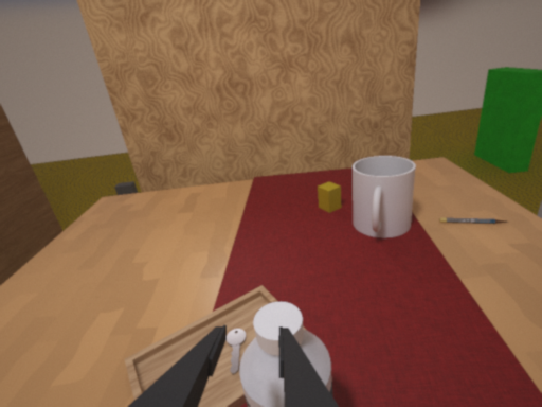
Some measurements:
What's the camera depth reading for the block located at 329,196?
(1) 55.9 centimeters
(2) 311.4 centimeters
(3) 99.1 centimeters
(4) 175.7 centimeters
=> (1)
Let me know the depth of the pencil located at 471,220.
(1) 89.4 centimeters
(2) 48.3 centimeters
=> (2)
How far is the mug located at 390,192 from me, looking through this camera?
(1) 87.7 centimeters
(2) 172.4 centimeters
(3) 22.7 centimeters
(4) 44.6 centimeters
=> (4)
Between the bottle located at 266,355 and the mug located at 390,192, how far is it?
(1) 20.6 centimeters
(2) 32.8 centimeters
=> (2)
